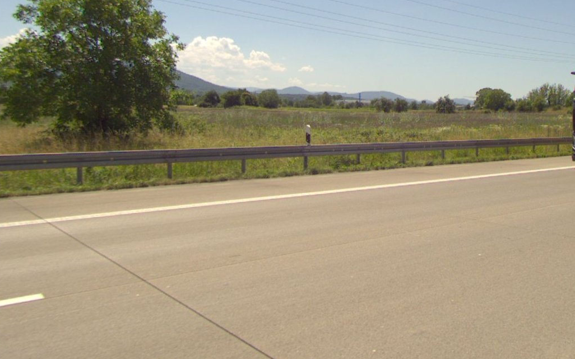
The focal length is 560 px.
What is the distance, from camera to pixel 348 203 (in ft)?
31.9

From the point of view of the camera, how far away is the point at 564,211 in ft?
28.1

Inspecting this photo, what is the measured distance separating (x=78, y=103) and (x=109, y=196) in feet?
40.4

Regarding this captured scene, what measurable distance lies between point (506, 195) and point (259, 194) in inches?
187

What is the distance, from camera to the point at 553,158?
64.0 ft

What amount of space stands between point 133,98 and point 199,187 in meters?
14.2

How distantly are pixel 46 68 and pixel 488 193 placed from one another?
62.0 ft

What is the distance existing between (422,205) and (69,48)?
23623mm

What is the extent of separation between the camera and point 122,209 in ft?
30.7

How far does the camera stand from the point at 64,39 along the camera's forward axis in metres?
23.3

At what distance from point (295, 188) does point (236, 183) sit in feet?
5.20

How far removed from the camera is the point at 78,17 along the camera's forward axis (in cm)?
2265

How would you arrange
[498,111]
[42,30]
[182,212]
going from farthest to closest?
[498,111] > [42,30] > [182,212]

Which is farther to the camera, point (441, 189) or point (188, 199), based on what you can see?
point (441, 189)

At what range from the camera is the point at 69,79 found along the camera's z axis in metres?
24.8

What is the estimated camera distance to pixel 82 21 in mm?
22319

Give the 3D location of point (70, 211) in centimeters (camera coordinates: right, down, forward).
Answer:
(-337, 45, 923)

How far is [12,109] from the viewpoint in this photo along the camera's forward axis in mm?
24304

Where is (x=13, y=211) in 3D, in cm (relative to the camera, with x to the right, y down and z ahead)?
(-429, 45, 939)

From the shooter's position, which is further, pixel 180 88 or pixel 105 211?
pixel 180 88

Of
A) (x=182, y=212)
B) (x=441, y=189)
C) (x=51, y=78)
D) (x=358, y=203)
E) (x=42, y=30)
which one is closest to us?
(x=182, y=212)

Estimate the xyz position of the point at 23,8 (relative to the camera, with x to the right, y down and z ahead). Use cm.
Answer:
(-1089, -689, 2371)

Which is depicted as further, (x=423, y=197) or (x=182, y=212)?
(x=423, y=197)
